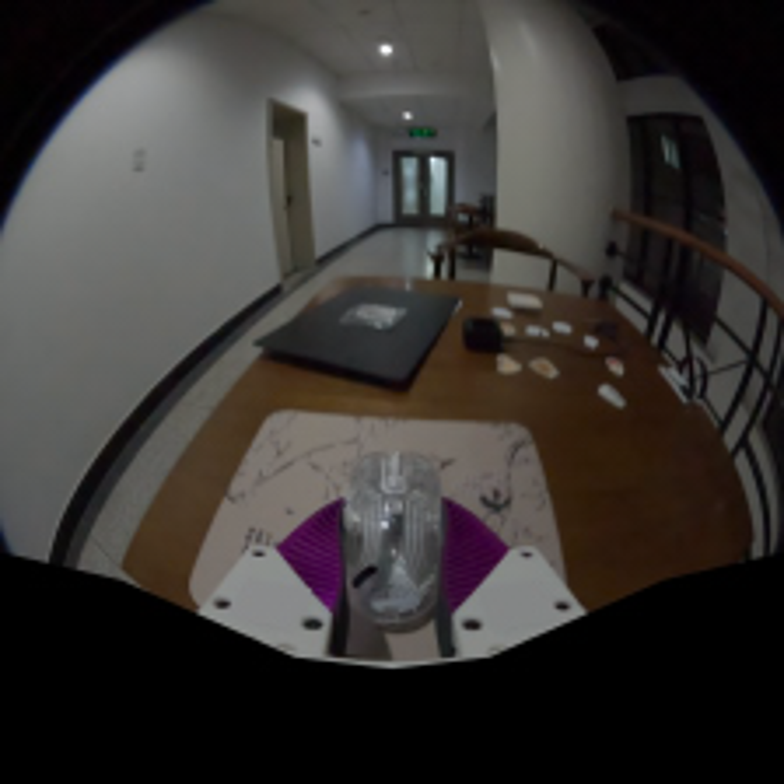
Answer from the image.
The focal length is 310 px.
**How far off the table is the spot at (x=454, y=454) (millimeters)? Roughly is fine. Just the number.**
0

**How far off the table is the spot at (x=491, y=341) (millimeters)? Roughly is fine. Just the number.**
15

